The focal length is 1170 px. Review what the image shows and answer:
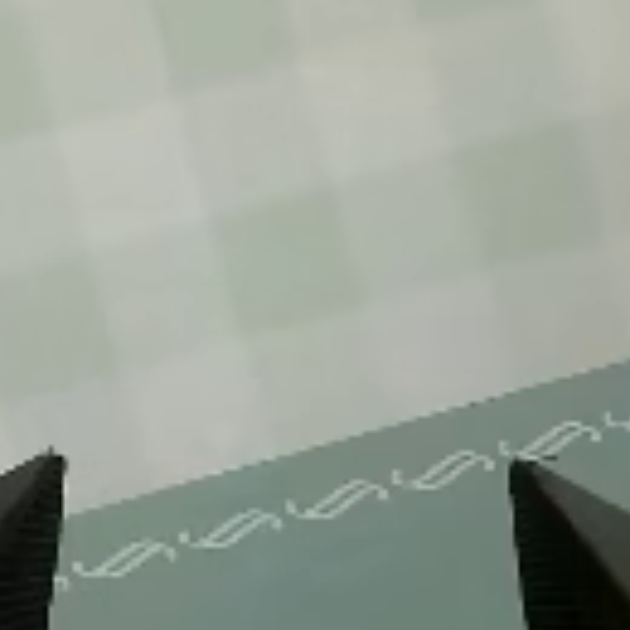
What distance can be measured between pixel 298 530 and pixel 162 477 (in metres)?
0.046

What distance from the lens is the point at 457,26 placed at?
14.14 inches

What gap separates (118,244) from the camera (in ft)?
1.180

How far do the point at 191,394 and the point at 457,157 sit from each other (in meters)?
0.111

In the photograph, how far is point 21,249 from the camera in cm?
35.9

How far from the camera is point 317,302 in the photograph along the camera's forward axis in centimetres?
36.3

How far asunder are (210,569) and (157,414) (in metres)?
0.052

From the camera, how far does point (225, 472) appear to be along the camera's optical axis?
365 mm

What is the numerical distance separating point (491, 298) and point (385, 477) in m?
0.066

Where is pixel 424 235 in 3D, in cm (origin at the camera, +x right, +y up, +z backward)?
(3.4, 2.5, -36.3)

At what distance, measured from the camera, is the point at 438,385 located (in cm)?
36.6

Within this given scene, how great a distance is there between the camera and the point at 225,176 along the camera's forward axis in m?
0.359

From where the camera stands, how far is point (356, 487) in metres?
0.367

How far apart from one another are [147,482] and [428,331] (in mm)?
100

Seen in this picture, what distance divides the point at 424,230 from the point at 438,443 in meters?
0.067

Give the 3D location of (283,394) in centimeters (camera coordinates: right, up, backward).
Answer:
(-1.0, -2.5, -36.4)

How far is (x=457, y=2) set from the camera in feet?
1.177

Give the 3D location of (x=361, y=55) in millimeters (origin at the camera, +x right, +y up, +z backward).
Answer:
(14, 80, -359)
